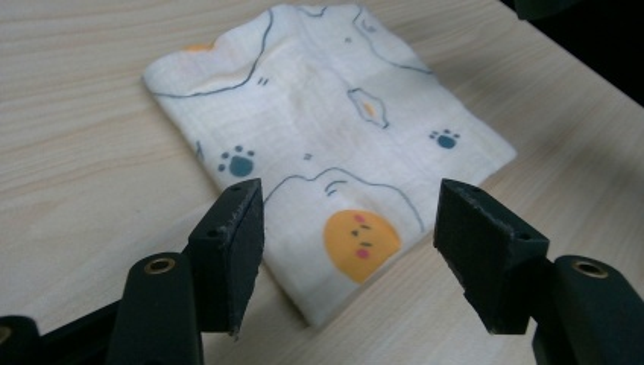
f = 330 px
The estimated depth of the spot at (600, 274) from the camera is 6 centimetres.
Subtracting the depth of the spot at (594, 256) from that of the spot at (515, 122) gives 5 centimetres.
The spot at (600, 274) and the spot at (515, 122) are 20 centimetres apart.
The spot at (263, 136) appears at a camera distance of 15 centimetres.
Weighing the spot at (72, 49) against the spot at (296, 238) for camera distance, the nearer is the spot at (296, 238).
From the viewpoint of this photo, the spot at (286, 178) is 14 centimetres away.
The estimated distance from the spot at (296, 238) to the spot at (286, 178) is 3 centimetres.
